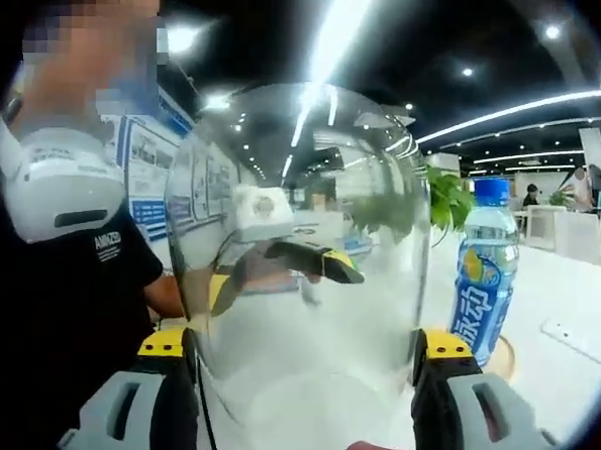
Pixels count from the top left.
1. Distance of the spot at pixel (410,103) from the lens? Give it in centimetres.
290.4
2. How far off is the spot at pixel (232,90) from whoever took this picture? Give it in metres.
2.753
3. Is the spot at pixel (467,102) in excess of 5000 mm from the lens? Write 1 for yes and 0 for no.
0
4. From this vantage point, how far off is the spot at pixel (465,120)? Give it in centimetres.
290.0
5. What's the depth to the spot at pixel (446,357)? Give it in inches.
2.3
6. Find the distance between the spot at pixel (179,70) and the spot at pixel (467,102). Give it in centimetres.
445.2
